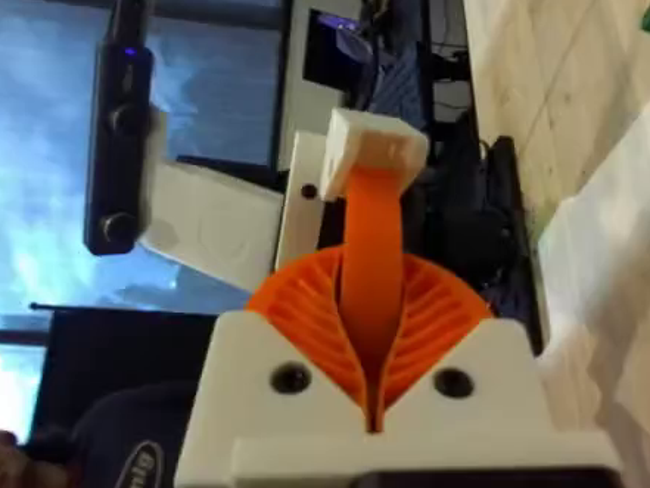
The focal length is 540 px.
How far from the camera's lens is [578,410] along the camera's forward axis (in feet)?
1.075

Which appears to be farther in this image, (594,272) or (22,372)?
(22,372)

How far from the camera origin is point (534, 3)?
435mm

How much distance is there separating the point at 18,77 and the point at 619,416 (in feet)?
6.542

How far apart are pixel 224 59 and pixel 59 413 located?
1269 millimetres

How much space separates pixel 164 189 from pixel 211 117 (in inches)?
61.48

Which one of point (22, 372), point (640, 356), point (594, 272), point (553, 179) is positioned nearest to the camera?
point (640, 356)

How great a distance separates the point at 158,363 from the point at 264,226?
0.916 meters

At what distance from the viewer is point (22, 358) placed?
4.863 ft

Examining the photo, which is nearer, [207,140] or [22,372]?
[22,372]

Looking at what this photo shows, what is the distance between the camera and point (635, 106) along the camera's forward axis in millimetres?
297

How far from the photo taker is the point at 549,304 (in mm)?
371

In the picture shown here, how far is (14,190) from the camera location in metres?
1.649

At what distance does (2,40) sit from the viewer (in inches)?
72.00

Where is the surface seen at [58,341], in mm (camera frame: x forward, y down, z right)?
(1139, 198, -543)

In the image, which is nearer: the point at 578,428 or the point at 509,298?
the point at 578,428

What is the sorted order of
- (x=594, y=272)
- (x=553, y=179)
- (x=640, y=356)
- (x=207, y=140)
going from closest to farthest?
(x=640, y=356) → (x=594, y=272) → (x=553, y=179) → (x=207, y=140)

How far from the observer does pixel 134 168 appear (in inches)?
12.00

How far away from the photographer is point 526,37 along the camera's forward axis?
1.452 feet

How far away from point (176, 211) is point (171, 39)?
5.845 ft

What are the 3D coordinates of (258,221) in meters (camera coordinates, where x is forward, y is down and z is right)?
(0.294, -0.012, -0.036)

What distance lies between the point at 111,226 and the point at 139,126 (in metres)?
0.057

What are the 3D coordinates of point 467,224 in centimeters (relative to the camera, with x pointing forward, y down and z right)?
(40.0, -1.4, 10.8)
